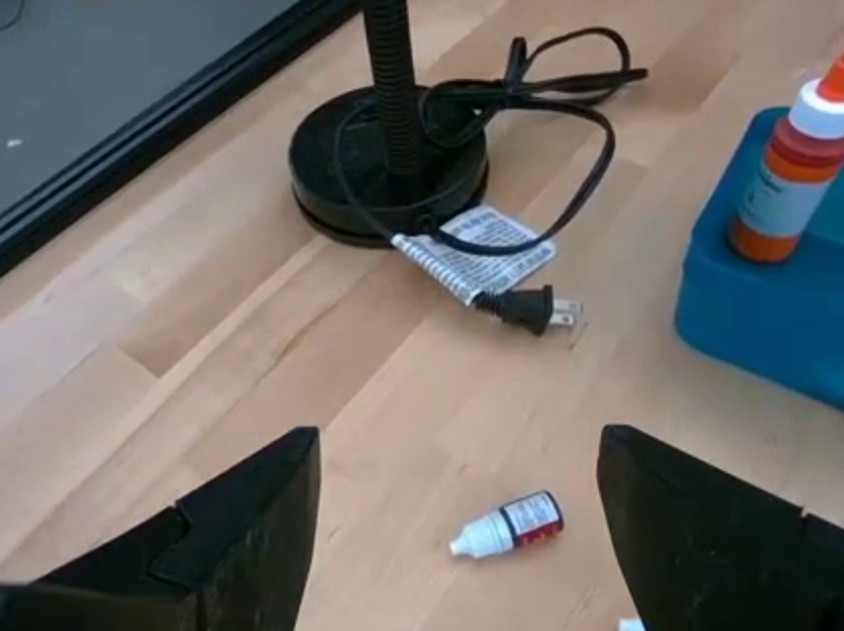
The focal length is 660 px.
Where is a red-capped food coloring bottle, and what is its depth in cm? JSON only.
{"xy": [812, 140], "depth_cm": 29.9}
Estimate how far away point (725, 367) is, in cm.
33.0
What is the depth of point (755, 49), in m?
0.480
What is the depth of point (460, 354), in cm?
34.9
